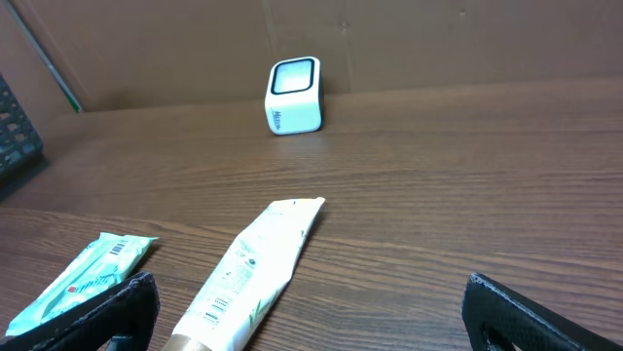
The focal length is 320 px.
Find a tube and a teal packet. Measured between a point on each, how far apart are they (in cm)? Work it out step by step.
Tube: at (249, 278), depth ~ 27.2 cm
Teal packet: at (104, 262), depth ~ 33.2 cm
Gap in the image plane ~ 16.5 cm
Depth gap = 33.2 - 27.2 = 6.0 cm
Straight-line distance = sqrt(gap in the image plane**2 + depth gap**2) = sqrt(16.5**2 + 6.0**2) = 17.6 cm
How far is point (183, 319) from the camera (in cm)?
23.2
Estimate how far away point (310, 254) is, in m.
0.318
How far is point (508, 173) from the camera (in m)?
0.355
